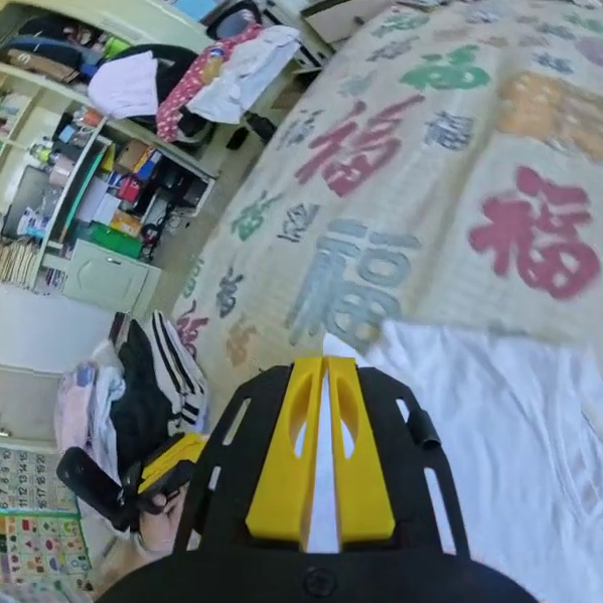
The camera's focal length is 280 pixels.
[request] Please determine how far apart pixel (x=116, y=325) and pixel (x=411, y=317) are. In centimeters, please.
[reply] approx 256.9 centimeters
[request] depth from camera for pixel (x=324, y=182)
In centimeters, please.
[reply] It's roughly 44.6 centimeters from the lens.
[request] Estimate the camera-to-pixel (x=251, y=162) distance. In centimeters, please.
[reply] About 173.9 centimeters from the camera.
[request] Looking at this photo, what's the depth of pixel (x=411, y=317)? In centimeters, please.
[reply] Maybe 27.8 centimeters.
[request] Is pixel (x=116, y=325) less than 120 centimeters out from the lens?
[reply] no
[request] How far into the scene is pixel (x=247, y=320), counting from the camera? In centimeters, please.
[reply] It's about 44.2 centimeters away.
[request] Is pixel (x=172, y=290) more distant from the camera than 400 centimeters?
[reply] no
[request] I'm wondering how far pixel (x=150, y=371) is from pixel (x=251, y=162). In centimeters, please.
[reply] Approximately 164.3 centimeters.
